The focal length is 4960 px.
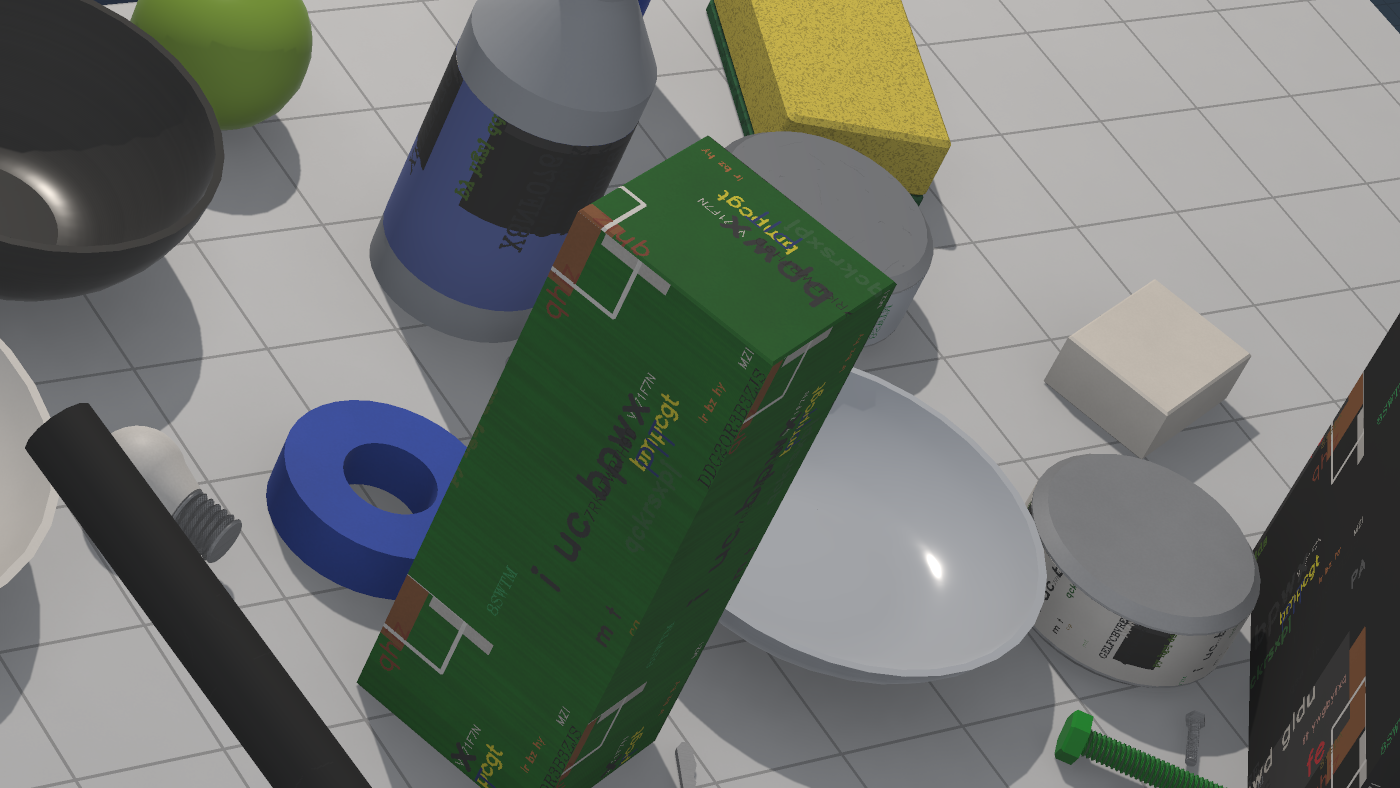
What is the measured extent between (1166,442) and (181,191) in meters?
0.382

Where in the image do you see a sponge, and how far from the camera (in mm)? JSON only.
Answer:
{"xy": [834, 79], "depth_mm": 1819}

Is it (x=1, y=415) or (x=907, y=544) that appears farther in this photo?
(x=907, y=544)

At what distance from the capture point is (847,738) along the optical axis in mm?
1608

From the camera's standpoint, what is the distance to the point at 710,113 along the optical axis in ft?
6.016

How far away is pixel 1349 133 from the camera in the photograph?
1.986 meters

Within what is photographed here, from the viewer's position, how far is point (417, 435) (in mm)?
1609

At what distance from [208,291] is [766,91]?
0.260 metres

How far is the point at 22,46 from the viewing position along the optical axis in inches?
65.43

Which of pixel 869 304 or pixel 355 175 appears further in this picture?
pixel 355 175

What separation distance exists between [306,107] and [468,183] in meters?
0.121

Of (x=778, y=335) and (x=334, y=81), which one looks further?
(x=334, y=81)

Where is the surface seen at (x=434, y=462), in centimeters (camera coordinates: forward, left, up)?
(160.2, 8.6, -2.2)

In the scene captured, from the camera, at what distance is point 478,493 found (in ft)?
4.863

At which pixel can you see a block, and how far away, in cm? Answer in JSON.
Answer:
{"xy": [1147, 368], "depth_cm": 177.7}

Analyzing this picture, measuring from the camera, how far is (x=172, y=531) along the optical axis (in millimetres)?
1355

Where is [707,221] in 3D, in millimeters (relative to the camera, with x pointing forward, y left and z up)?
(1437, -2, 50)

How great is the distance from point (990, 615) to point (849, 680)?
57 millimetres

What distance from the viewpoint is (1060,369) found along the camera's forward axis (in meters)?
1.781
